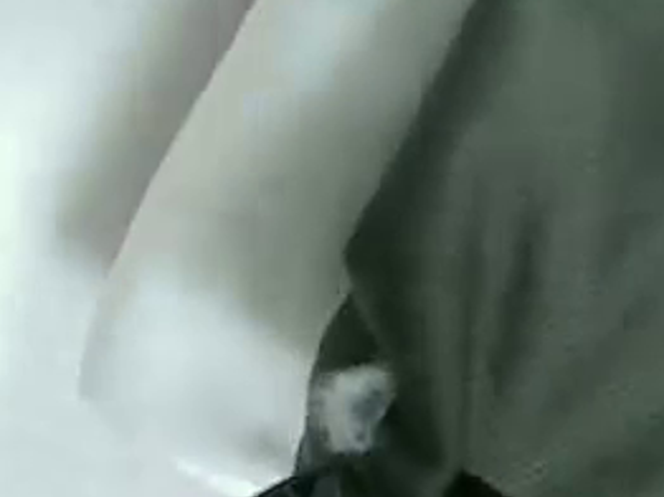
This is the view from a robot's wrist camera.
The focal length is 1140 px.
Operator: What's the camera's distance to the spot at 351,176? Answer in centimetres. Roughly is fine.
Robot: 16 centimetres.
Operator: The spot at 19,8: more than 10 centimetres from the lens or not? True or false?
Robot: True
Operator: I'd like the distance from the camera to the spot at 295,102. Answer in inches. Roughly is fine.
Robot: Estimated at 6 inches.
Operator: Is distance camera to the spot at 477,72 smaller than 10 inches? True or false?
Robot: True
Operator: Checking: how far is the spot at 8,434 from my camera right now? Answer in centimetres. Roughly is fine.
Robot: Roughly 20 centimetres from the viewpoint.
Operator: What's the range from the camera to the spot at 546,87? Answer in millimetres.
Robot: The spot at 546,87 sits about 161 millimetres away.
